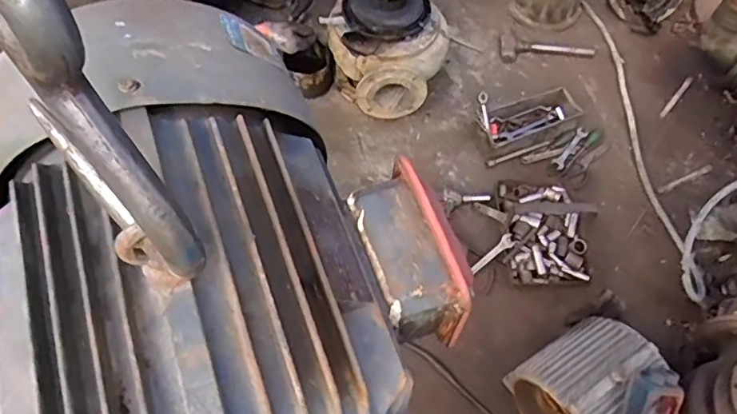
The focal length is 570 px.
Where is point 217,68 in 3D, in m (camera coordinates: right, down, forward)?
(-0.103, -0.095, 0.386)

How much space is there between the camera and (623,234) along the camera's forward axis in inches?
59.38

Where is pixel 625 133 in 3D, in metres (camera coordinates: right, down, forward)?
(0.764, -0.220, 1.681)

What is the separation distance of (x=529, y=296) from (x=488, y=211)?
0.266 metres

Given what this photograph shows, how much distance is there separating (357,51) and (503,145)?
0.497m

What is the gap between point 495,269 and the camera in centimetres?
146.3

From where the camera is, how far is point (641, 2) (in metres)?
1.910

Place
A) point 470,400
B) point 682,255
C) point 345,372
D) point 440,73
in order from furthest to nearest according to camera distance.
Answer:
1. point 440,73
2. point 682,255
3. point 470,400
4. point 345,372

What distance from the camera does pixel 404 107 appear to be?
63.45 inches

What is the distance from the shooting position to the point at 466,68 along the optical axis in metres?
1.875

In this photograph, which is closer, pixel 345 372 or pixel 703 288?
pixel 345 372

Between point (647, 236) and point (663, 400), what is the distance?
1.854ft

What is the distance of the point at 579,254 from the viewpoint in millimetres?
1473

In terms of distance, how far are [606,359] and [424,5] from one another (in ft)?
3.481

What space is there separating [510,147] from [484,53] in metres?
0.410

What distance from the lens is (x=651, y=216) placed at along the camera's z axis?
1.537 m

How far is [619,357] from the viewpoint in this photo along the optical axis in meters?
1.114

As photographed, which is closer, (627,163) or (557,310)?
(557,310)

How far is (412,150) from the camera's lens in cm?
168.6

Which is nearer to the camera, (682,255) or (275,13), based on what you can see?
(682,255)

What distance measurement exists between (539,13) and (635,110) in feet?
1.527

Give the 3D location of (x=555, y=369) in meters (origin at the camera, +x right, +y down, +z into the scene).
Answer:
(0.380, 0.330, 1.148)

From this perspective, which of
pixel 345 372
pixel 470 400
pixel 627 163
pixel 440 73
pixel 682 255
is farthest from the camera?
pixel 440 73
